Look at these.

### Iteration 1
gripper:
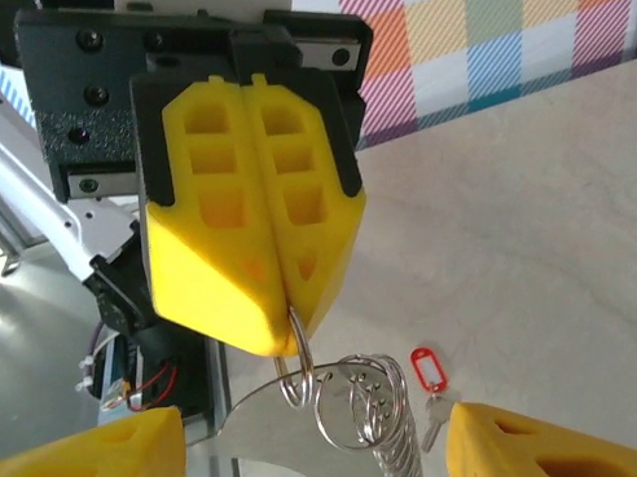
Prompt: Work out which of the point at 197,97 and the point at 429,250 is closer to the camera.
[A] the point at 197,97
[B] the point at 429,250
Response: [A] the point at 197,97

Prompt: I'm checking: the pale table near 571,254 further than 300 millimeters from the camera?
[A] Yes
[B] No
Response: [A] Yes

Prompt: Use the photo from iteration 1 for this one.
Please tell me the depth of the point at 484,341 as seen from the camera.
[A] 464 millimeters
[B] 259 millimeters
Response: [A] 464 millimeters

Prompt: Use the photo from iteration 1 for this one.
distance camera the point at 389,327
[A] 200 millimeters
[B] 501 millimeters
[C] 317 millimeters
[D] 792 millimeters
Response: [B] 501 millimeters


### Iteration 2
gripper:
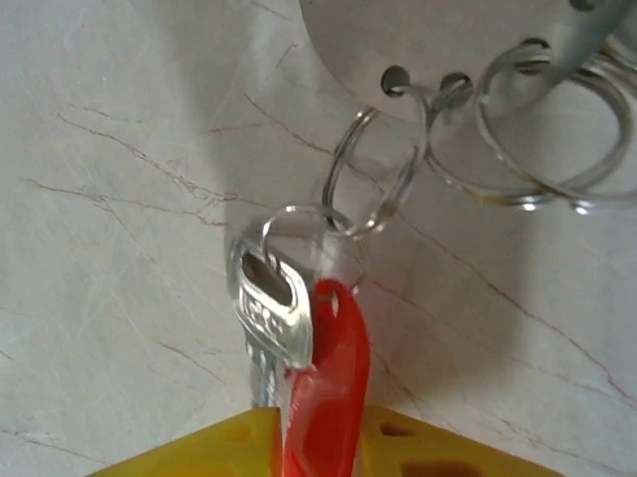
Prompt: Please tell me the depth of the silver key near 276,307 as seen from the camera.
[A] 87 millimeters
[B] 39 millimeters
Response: [A] 87 millimeters

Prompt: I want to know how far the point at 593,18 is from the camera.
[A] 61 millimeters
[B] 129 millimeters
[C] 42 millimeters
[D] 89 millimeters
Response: [A] 61 millimeters

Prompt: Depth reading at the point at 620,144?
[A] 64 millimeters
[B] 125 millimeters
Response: [A] 64 millimeters

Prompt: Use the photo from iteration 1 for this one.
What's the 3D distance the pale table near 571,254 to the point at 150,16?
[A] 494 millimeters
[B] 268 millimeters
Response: [A] 494 millimeters

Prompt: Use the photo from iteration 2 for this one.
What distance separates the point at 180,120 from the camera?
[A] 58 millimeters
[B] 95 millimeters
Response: [B] 95 millimeters

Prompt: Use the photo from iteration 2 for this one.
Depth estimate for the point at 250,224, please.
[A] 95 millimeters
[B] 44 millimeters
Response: [A] 95 millimeters

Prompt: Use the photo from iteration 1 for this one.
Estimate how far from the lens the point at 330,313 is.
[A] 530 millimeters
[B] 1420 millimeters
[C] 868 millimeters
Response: [A] 530 millimeters

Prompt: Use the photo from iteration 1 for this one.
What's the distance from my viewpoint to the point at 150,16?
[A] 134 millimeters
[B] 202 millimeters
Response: [A] 134 millimeters

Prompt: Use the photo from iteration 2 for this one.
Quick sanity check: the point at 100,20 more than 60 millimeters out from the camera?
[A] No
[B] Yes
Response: [B] Yes

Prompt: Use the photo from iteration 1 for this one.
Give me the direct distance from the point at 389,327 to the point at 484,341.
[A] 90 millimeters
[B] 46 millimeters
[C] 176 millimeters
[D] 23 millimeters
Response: [A] 90 millimeters

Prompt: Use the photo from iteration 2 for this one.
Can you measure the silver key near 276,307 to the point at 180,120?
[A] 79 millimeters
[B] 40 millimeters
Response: [B] 40 millimeters

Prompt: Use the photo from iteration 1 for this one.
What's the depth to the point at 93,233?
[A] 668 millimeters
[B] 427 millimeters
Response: [B] 427 millimeters

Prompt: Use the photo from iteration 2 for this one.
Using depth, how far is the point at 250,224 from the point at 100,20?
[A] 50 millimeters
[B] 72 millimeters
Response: [A] 50 millimeters

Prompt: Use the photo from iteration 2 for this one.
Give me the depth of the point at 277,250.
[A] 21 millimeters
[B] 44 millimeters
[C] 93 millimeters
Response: [C] 93 millimeters

